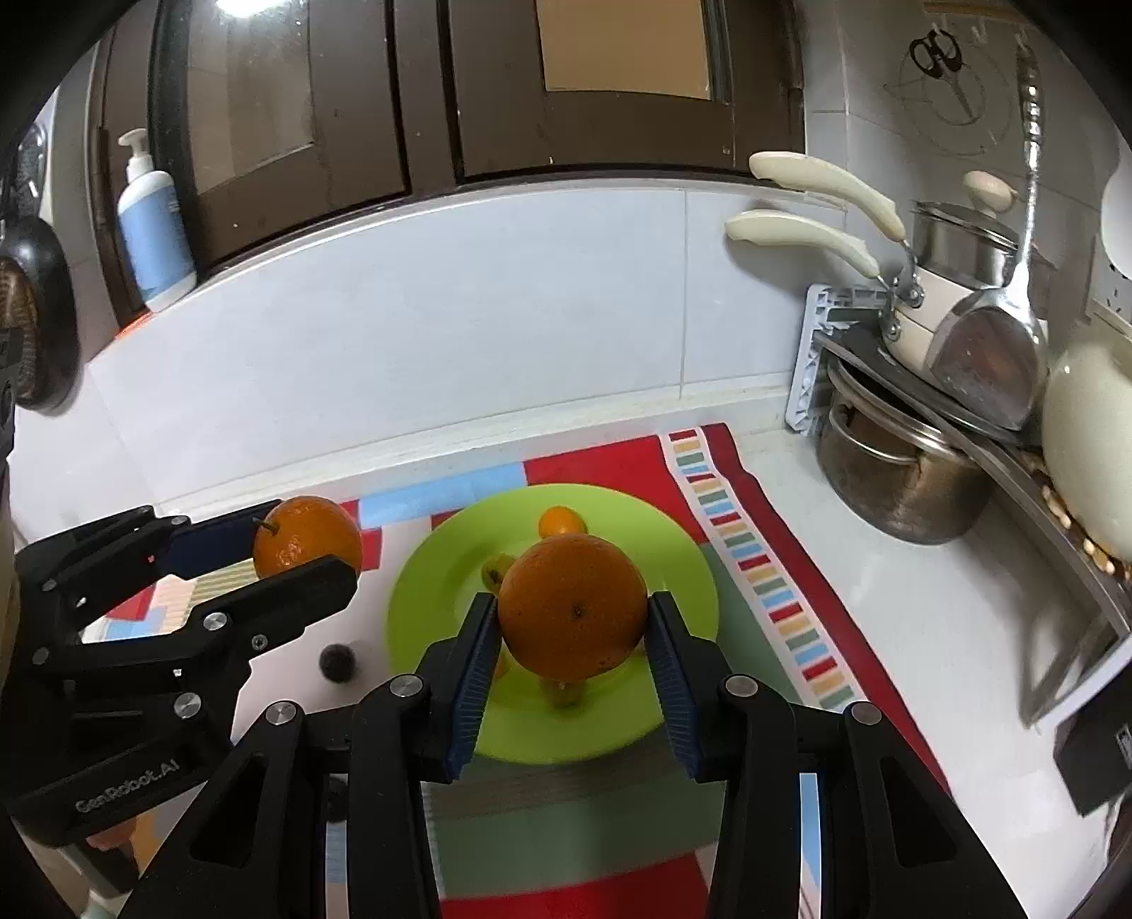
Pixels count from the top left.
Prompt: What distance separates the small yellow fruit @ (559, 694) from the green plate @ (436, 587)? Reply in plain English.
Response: ~12.4 centimetres

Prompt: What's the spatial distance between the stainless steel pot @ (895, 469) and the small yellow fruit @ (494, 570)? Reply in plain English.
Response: That's roughly 31.5 centimetres.

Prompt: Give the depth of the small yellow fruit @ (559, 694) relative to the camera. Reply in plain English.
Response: Maybe 22.1 centimetres.

